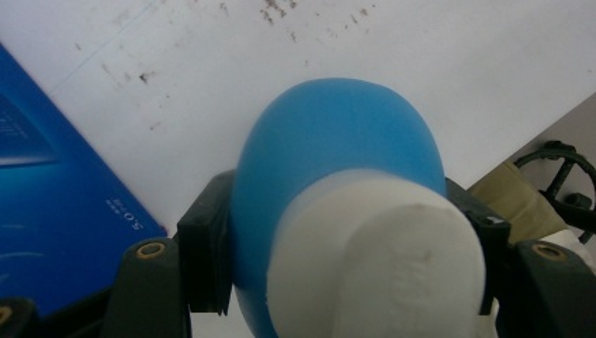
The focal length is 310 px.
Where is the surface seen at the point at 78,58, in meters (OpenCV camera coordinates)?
(-0.186, -0.094, 0.256)

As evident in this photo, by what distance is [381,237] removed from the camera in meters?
0.057

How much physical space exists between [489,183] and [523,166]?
654 mm

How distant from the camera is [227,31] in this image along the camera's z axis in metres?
0.257

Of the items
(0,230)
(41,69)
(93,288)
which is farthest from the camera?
(41,69)

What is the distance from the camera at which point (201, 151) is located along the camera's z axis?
27.0 centimetres

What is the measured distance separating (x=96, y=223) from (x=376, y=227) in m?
0.222

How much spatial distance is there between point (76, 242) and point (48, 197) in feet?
0.113

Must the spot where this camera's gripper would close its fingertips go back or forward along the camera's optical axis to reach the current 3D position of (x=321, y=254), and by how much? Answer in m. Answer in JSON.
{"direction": "back", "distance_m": 0.055}

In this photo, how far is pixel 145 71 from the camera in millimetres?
259

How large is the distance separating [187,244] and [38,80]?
0.927ft

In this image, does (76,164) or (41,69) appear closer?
(76,164)

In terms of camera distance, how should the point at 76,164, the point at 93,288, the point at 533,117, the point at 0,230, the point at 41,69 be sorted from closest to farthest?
the point at 0,230 → the point at 93,288 → the point at 76,164 → the point at 41,69 → the point at 533,117

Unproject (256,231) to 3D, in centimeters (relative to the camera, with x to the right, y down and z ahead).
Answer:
(-1.1, 1.6, 7.9)

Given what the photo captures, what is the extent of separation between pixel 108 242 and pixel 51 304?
0.200 feet

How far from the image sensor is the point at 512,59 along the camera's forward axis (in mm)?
269

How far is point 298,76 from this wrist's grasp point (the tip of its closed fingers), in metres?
0.175

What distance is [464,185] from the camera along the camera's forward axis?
0.931 feet

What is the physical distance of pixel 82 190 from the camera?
0.221 metres

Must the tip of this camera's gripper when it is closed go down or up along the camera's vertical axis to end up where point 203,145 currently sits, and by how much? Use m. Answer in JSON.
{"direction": "up", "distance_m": 0.028}

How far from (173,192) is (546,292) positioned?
0.269 metres

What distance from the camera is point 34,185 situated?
7.40 inches

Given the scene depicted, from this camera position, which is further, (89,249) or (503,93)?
(503,93)

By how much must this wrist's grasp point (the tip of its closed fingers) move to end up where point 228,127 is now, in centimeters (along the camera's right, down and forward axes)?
(-7.1, -4.4, 15.5)

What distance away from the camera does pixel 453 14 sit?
26.1 centimetres

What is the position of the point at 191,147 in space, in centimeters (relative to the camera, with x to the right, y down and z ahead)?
(-9.4, -2.0, 27.0)

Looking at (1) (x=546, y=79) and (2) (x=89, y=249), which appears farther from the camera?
(1) (x=546, y=79)
